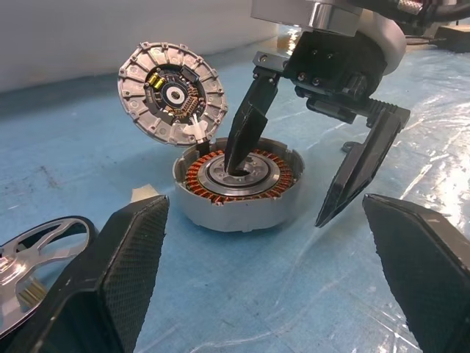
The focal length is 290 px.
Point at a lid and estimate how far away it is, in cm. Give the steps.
Pixel: (172, 95)
Edges: (129, 58), (216, 130)
Apparent size = √((216 - 129)² + (130 - 58)²) = 113 px
Physical size ≈ 8.5 cm
Depth = focal length × physical size / apparent size = 290 × 8.5 / 113 = 21.8 cm
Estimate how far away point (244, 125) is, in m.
0.202
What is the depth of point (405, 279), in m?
0.078
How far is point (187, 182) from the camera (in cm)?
20.5
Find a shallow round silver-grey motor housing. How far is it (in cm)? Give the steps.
Pixel: (255, 198)
Edges: (175, 185), (300, 185)
Apparent size = 300 - 175 = 125 px
Physical size ≈ 8.5 cm
Depth = focal length × physical size / apparent size = 290 × 8.5 / 125 = 19.7 cm
